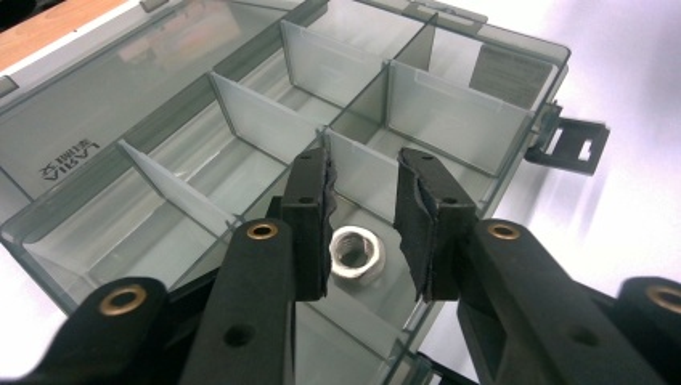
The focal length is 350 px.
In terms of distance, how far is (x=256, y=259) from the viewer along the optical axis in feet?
0.21

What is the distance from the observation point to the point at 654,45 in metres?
0.22

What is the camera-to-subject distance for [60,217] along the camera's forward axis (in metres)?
0.13

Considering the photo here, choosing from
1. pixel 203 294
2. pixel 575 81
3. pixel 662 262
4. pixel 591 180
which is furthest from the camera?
pixel 575 81

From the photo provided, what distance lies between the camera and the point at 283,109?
140 millimetres

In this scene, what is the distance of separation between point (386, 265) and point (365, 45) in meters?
0.14

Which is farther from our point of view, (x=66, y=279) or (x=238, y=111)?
(x=238, y=111)

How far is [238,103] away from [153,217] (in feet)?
0.22

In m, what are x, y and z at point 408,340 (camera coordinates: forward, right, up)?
(0.090, 0.018, -0.039)

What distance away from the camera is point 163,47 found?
241mm

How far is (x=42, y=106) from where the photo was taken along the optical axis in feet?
0.70

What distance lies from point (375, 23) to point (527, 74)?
0.285ft

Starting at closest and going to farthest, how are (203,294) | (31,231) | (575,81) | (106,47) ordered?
(203,294), (31,231), (575,81), (106,47)

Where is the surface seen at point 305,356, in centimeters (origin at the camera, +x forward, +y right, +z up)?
(12.7, -1.3, -6.0)

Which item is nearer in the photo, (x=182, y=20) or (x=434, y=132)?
(x=434, y=132)

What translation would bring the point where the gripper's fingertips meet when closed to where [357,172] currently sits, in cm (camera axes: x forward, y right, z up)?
(3.3, 0.2, 0.3)

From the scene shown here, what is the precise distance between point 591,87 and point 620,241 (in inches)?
3.98

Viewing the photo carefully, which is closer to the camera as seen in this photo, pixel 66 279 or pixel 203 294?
pixel 203 294

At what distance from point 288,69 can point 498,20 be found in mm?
155

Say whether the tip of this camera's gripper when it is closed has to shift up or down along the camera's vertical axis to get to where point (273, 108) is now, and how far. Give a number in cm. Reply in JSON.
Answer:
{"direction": "up", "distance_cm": 3.0}

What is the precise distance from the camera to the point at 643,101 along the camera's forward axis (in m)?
0.19

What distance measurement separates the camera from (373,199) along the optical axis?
14.9 cm

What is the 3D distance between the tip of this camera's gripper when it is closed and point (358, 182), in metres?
0.04

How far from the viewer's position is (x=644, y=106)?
0.19 meters

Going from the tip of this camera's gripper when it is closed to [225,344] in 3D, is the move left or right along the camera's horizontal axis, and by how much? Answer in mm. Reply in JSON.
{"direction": "left", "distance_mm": 21}

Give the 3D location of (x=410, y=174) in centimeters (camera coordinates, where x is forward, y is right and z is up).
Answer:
(9.5, 1.9, 0.5)

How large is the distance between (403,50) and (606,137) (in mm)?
92
